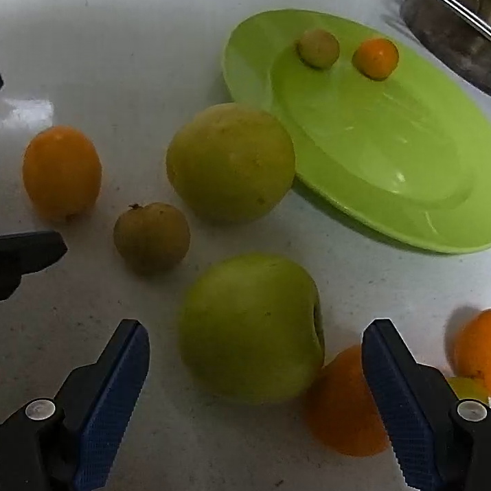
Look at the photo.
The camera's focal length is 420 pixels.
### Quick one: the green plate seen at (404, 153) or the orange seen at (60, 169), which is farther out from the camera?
Looks like the green plate.

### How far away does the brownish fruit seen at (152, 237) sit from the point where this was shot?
About 14.6 centimeters from the camera.

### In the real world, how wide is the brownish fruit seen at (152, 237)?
Around 2.8 centimeters, I'd say.

